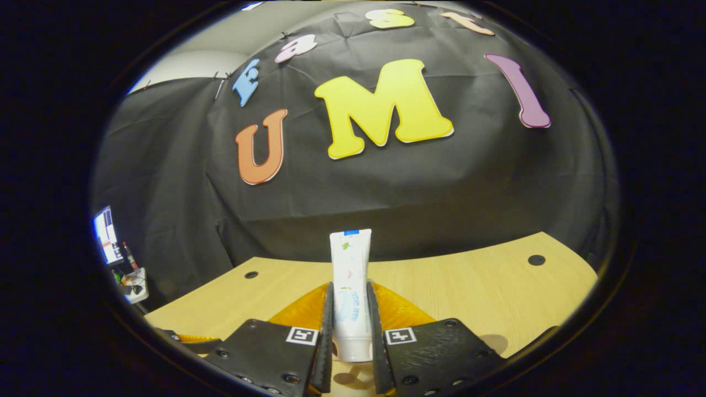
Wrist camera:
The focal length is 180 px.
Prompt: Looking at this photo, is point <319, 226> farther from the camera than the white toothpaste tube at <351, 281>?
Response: yep

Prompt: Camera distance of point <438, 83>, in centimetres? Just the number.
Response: 33.5

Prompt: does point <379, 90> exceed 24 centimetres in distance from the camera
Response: yep

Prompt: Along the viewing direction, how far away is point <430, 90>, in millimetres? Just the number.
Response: 353

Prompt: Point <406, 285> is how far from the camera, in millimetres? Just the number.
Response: 351

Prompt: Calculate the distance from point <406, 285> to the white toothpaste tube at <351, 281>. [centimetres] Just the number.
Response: 29.7

